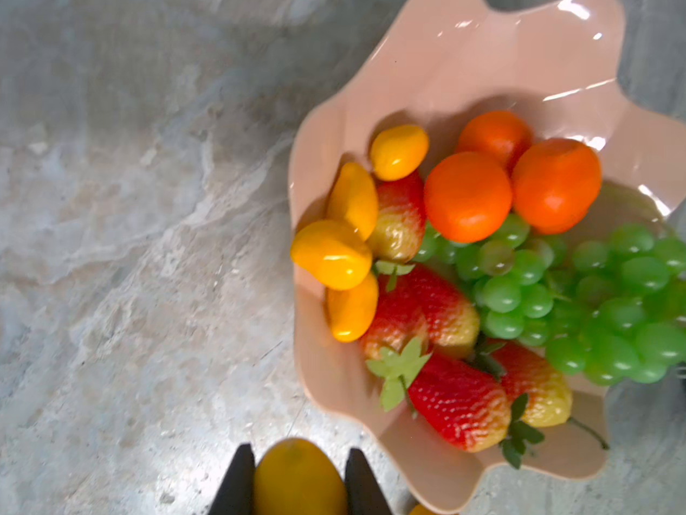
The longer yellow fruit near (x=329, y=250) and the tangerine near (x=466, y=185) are 8.3 cm apart.
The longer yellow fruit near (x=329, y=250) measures 3.6 cm across.
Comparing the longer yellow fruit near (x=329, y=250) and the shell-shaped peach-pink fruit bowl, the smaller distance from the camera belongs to the longer yellow fruit.
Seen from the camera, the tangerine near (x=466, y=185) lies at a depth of 18.6 cm.
